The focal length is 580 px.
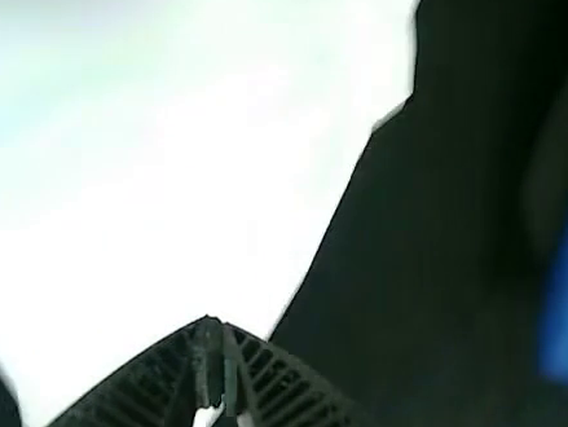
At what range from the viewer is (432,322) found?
0.245 m

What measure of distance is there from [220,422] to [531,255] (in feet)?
0.484

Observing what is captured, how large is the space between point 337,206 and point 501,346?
0.307 feet

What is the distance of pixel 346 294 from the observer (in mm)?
242

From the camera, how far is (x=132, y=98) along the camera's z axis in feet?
0.723

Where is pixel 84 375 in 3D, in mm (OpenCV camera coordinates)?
(-86, 70, 247)

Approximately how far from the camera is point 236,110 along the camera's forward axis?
22.3cm

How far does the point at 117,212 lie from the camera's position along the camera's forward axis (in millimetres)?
230

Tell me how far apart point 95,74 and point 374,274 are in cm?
13.4

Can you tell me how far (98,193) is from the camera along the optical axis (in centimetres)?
22.8

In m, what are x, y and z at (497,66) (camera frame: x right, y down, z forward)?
(0.078, -0.054, 0.222)

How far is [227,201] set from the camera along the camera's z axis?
23.1 centimetres

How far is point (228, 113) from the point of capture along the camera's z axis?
223 millimetres

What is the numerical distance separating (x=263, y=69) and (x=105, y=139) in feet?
0.215

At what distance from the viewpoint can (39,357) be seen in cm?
24.4

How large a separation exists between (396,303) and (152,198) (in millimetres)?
109

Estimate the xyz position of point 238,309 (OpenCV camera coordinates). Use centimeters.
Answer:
(-1.9, 4.0, 24.2)

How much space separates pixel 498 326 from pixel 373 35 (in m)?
0.129
